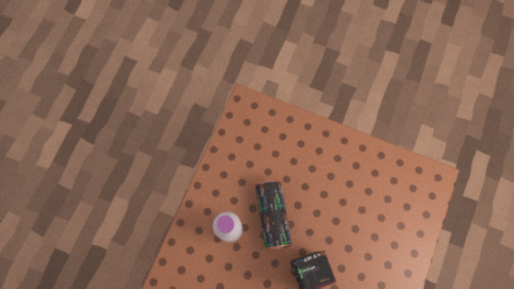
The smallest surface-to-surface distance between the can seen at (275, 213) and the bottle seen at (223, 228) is 3.8 cm.
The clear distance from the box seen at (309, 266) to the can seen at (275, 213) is 2.5 cm.
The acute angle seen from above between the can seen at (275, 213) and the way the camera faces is 9°.
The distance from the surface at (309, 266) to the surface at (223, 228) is 16.1 cm.
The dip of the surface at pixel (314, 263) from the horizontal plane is 0°.
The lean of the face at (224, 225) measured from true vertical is 89°.
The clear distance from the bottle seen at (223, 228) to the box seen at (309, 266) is 10.9 cm.
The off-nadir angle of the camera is 15°.
